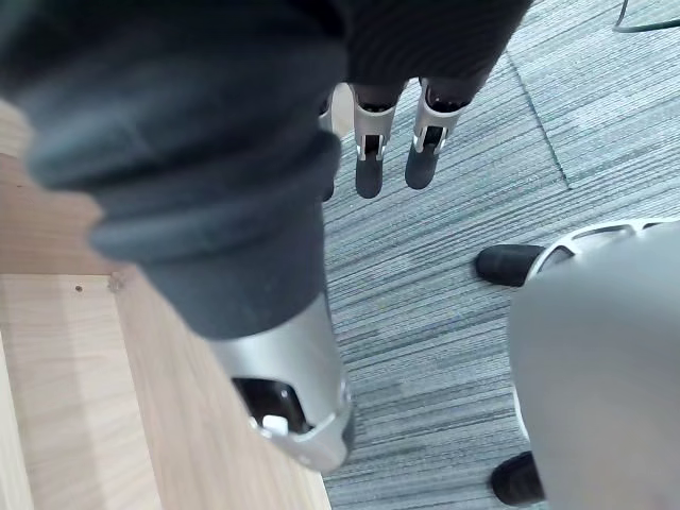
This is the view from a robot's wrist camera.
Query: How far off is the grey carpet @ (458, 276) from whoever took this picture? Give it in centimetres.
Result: About 57.4 cm.
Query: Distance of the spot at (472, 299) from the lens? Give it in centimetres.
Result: About 56.5 cm.
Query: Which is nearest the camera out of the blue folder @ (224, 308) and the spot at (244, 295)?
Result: I can't spot any blue folder.
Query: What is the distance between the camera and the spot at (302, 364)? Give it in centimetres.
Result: About 6.9 cm.
